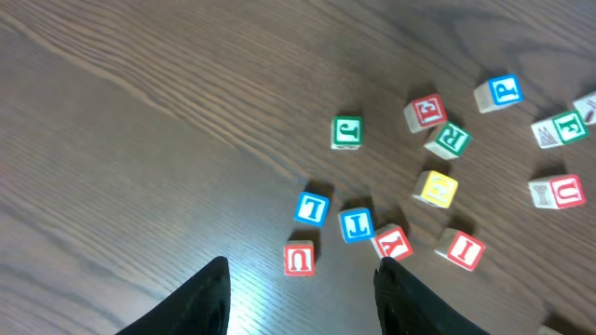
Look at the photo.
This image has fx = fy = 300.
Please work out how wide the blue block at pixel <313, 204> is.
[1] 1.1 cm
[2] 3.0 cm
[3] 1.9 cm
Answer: 2
